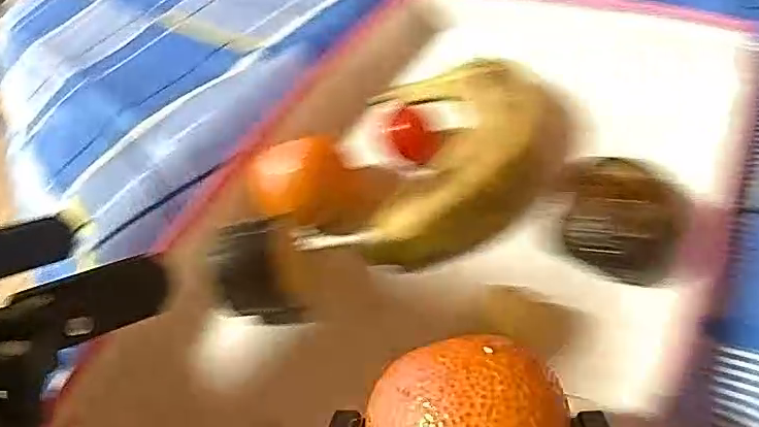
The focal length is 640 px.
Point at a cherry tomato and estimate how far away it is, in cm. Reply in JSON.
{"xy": [408, 131], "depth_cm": 25.7}
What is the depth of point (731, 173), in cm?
20.5
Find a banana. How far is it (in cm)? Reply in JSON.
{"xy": [483, 173], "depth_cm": 22.6}
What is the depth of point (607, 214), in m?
0.20
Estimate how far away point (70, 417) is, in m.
0.20
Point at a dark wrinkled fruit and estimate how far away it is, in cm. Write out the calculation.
Pixel: (621, 224)
Opposite edges: (569, 206), (681, 233)
Apparent size = sqrt((681 - 569)^2 + (233 - 206)^2) = 115 px
True size: about 3.8 cm
Distance = focal length * true size / apparent size = 640 * 3.8 / 115 = 21.1 cm
